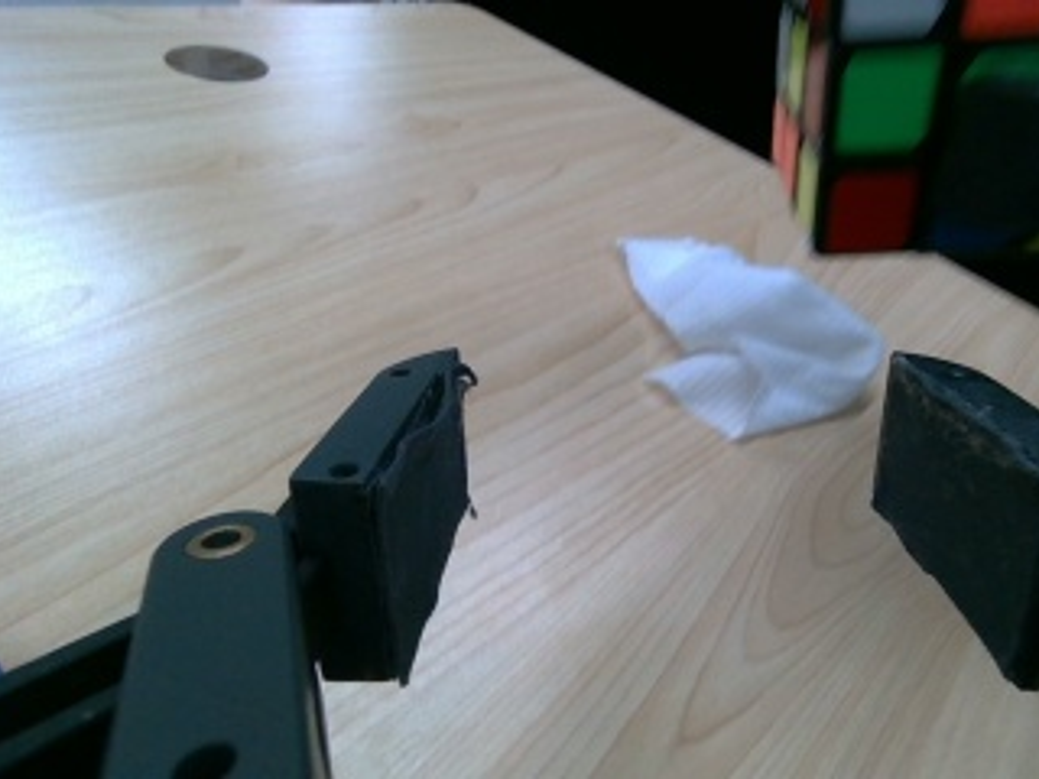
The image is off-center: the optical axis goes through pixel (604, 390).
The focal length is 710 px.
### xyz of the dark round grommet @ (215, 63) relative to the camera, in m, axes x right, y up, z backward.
-0.206, 0.174, -0.372

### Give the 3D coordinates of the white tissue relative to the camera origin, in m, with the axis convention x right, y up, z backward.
0.067, 0.009, -0.270

